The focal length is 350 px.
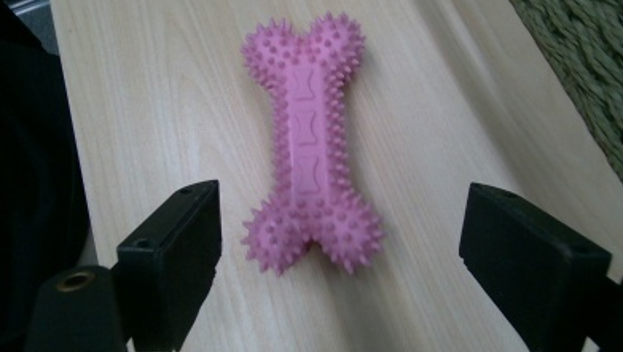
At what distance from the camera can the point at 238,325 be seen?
158mm

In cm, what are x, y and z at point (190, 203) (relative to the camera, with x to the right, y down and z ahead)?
(-2.9, 0.6, 8.1)

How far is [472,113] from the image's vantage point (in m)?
0.17

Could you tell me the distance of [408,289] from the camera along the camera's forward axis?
154mm

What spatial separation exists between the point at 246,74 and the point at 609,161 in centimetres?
17.9

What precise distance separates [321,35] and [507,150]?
102 millimetres

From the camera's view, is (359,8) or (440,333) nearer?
(440,333)

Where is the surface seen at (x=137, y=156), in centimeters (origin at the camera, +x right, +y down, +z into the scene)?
(-9.3, -1.0, 18.3)

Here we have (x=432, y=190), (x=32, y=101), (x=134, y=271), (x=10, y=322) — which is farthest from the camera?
(x=32, y=101)

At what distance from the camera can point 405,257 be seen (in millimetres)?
157

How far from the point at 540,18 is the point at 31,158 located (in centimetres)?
33.4

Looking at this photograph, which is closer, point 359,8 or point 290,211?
point 290,211

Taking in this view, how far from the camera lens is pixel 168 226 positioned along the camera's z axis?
71 millimetres

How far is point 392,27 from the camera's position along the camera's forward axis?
0.18m

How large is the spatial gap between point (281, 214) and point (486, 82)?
12.1cm

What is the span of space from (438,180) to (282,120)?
0.08m

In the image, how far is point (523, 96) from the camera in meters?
0.17

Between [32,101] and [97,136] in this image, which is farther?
[32,101]

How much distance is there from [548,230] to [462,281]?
9.1 cm

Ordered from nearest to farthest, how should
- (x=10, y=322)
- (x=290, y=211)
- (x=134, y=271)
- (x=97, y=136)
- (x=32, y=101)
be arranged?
1. (x=134, y=271)
2. (x=290, y=211)
3. (x=97, y=136)
4. (x=10, y=322)
5. (x=32, y=101)

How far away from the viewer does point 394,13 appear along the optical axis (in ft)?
0.61

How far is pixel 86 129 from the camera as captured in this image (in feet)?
0.62

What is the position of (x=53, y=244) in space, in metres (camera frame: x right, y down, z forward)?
(-0.177, 0.047, 0.234)
